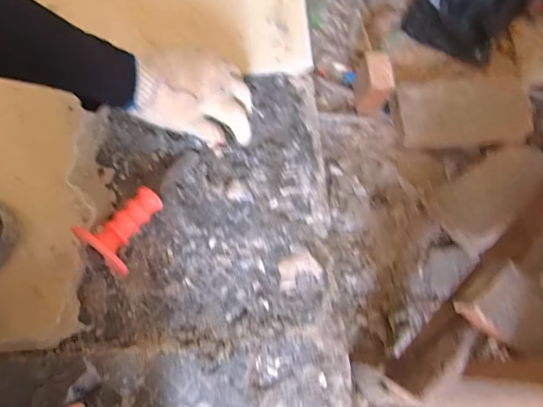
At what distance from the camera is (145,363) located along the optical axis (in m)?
0.490

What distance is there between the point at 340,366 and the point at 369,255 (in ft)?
0.576

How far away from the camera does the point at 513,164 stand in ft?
2.027

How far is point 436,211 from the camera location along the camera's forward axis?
0.624m

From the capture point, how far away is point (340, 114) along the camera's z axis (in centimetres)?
65.4

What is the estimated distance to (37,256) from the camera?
1.669 ft

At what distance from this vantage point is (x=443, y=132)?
2.036 feet

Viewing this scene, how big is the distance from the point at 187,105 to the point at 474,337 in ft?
1.209

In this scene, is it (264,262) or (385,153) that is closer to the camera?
(264,262)

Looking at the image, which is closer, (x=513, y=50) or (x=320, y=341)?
(x=320, y=341)

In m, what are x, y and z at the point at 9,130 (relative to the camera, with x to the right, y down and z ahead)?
(-0.338, -0.095, 0.558)

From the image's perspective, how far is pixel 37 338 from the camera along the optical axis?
1.615ft

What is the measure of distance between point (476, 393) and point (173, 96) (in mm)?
413

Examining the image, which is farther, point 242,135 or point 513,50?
point 513,50

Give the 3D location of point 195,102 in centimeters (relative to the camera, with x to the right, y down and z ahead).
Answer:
(-8.2, -11.0, 47.4)

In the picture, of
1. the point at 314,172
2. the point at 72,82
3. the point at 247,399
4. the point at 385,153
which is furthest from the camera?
the point at 385,153

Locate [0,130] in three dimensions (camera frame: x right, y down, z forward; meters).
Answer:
(-0.349, -0.094, 0.558)

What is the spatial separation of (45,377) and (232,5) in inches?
20.18

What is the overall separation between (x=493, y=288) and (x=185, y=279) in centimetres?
32.3

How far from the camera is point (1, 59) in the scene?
36.5cm

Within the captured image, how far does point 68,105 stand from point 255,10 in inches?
11.00

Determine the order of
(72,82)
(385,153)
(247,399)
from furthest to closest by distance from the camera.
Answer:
(385,153) → (247,399) → (72,82)

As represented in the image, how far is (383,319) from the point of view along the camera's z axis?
23.72 inches
